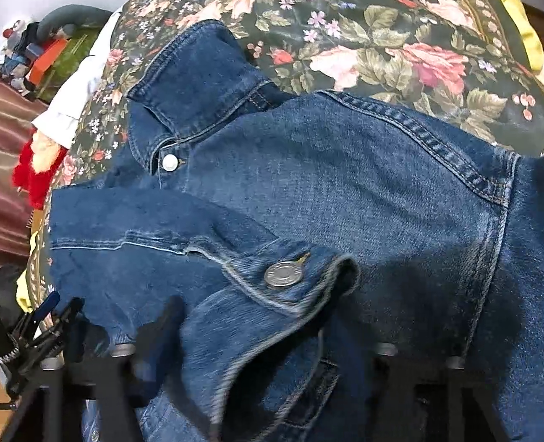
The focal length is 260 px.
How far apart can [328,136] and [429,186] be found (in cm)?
5.9

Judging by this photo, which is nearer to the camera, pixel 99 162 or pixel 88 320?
pixel 88 320

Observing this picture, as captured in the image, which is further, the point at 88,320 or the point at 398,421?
the point at 88,320

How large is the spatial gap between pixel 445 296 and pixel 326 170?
0.092 m

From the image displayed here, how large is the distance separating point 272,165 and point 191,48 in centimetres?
11.1

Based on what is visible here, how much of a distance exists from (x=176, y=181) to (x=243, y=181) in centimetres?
8.9

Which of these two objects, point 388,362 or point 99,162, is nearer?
point 388,362

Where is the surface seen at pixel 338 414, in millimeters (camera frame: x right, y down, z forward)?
(35, 93, 97)

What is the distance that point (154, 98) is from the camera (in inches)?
7.90

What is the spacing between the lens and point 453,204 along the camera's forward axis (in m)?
0.101

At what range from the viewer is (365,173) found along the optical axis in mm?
129

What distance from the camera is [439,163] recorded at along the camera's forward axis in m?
0.107

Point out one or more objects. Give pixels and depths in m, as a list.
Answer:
- denim jacket (334,199): 0.139 m

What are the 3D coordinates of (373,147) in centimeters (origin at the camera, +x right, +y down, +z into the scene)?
(5.2, -3.8, 12.2)

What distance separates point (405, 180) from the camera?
116 mm

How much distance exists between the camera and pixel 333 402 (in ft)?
0.328

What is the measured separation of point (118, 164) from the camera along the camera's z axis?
271 millimetres

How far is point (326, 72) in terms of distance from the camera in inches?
6.13
